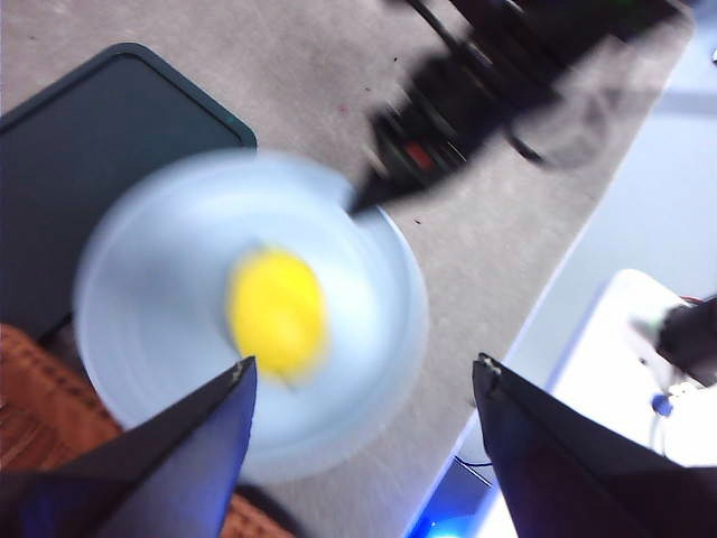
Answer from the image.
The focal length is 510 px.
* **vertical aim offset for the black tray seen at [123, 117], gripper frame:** 41 millimeters up.
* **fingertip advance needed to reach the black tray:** 333 millimeters.
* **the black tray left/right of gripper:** Left.
